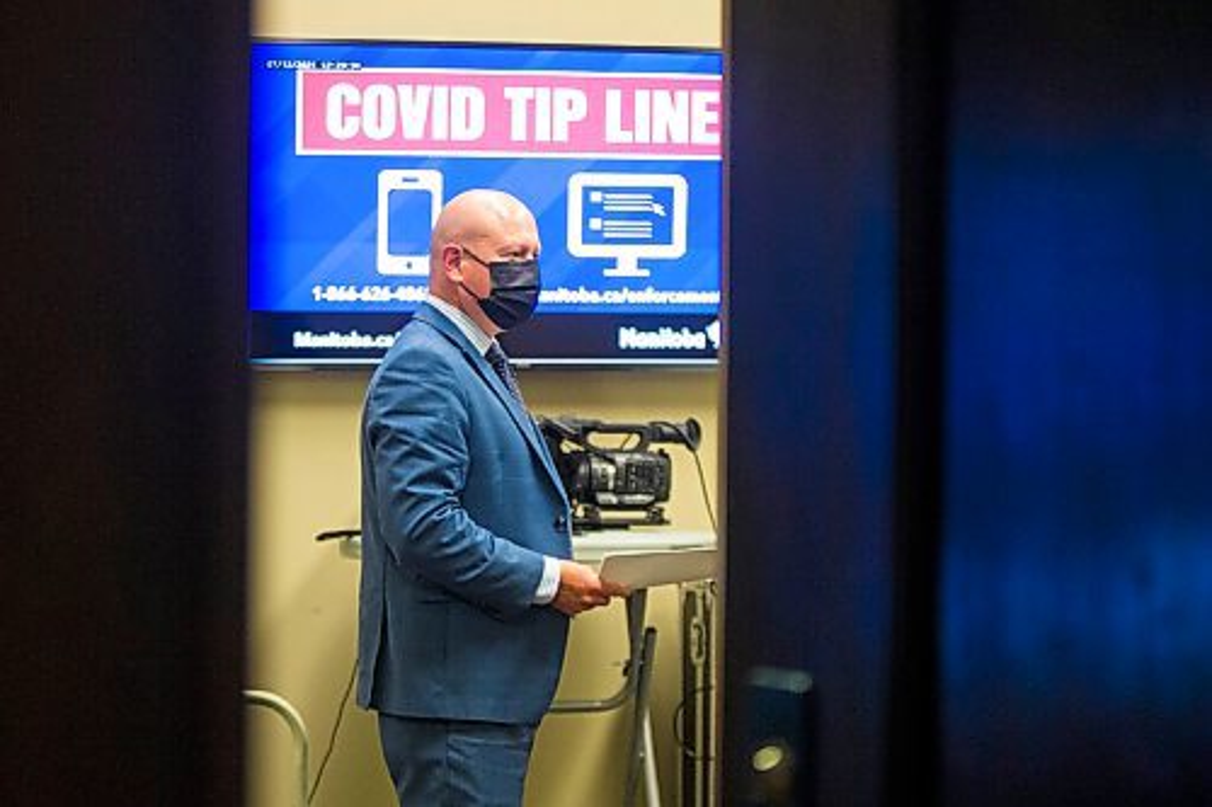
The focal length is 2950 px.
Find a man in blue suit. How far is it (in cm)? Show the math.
Pixel: (461, 529)
Edge pixels: (456, 805), (476, 190)
Size in the image = √((476 - 456)² + (805 - 190)²) = 615 px
Actual size ≈ 100.4 cm
Distance = focal length × actual size / size in the image = 2950 × 100.4 / 615 = 481.6 cm
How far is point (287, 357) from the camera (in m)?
5.80
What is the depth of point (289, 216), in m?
5.80
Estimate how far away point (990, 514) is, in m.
3.54
